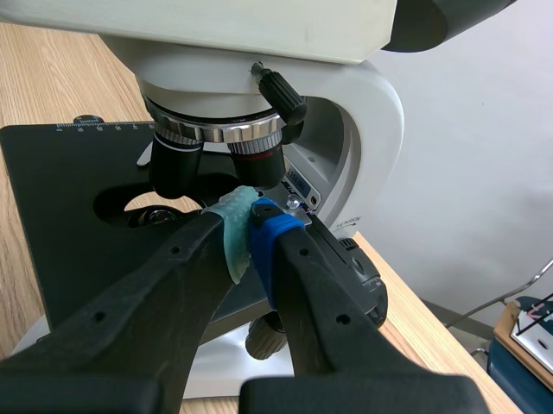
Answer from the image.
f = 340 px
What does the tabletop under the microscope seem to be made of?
It seems to be made of wood or a wood-look laminate.

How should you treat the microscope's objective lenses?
Gently, without touching or bumping the glass.

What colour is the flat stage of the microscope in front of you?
The microscope's stage is black.

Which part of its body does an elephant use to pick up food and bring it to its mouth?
An elephant uses its trunk to pick up food.

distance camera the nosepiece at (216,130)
The nosepiece at (216,130) appears at a camera distance of 132 millimetres.

